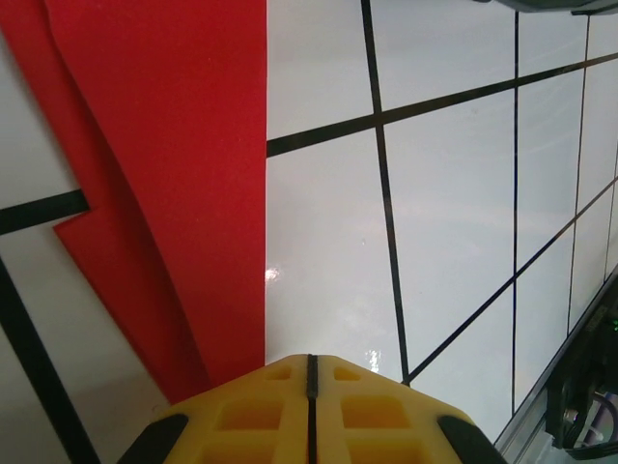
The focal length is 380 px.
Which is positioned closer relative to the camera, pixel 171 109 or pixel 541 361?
pixel 171 109

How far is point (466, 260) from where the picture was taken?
16.8cm

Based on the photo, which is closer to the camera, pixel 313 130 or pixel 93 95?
pixel 93 95

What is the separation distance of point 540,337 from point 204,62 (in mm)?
272

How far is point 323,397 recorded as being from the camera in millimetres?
69

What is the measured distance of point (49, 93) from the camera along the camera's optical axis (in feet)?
0.204

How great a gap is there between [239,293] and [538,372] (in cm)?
26.2

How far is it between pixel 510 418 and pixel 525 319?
6.5cm

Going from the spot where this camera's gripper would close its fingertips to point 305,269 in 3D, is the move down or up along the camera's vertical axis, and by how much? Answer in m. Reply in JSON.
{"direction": "up", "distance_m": 0.025}

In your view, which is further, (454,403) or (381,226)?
(454,403)

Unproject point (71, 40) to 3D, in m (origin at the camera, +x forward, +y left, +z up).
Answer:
(0.061, 0.038, 0.031)

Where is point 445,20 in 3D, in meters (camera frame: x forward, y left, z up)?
(0.131, -0.048, 0.074)

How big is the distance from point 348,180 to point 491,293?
0.397 feet

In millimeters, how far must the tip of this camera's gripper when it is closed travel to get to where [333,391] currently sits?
24

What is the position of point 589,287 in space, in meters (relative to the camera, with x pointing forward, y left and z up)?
(0.321, -0.240, -0.045)

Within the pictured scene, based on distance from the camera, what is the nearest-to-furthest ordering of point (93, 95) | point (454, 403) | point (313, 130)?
point (93, 95)
point (313, 130)
point (454, 403)

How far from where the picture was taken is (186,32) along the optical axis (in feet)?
0.231

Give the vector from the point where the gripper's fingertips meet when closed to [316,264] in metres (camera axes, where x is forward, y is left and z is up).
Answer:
(0.015, -0.001, 0.026)

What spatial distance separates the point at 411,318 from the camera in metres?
0.145

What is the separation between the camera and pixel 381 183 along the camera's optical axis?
12.2 cm

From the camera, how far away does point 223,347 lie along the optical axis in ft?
0.284

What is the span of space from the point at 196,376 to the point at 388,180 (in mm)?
81

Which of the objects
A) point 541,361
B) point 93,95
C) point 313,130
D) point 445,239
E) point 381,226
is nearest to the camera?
point 93,95

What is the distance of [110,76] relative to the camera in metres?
0.064

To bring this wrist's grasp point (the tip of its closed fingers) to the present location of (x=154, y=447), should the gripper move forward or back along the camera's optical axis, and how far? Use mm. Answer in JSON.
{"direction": "back", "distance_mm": 39}

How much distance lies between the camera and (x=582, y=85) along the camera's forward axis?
23.3 centimetres

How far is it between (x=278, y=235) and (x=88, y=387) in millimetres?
52
